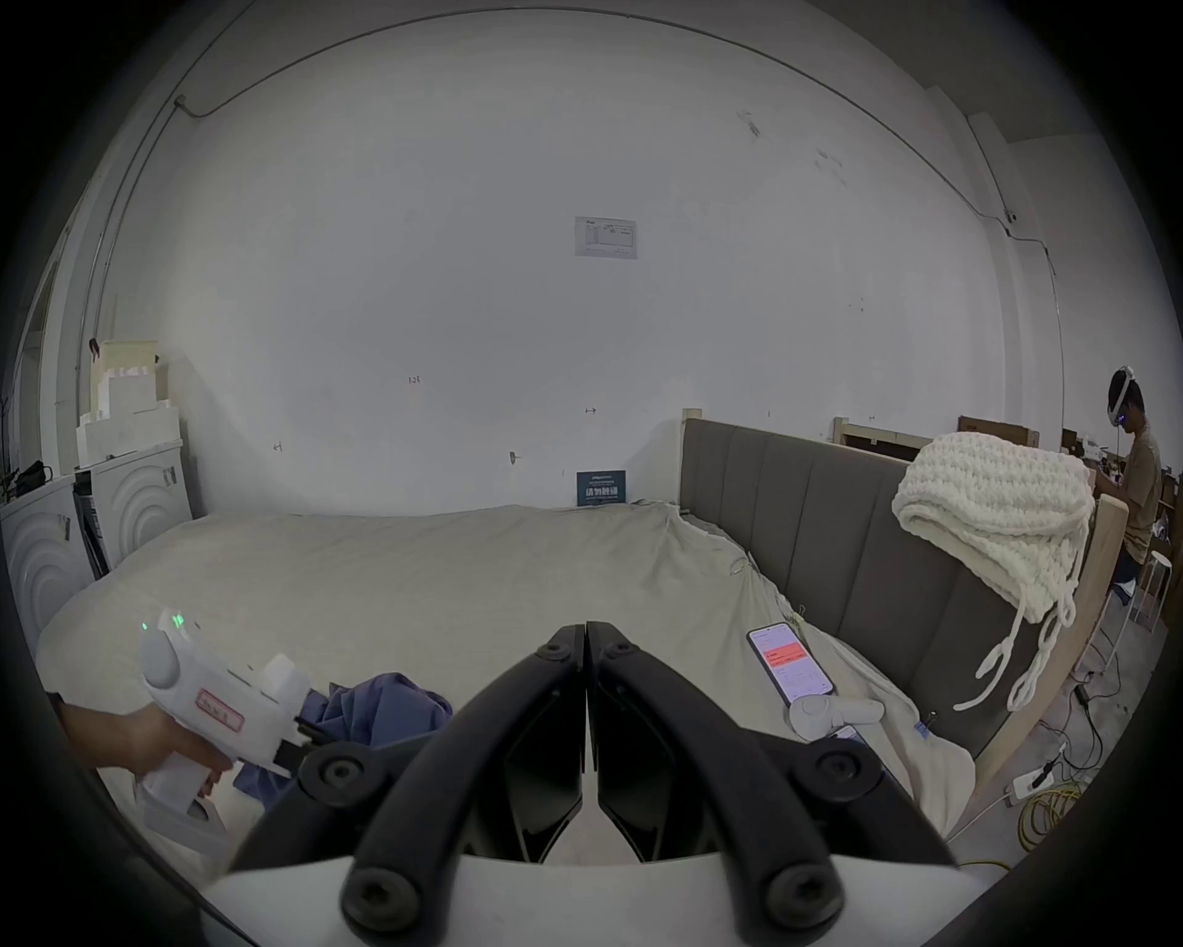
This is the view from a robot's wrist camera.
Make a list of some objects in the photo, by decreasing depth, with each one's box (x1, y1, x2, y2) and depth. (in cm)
1. dark blue sign: [577, 470, 625, 506], 125.8 cm
2. white paper notice: [575, 217, 637, 260], 106.8 cm
3. smartphone: [747, 623, 834, 705], 39.8 cm
4. white handheld controller: [788, 695, 885, 742], 30.6 cm

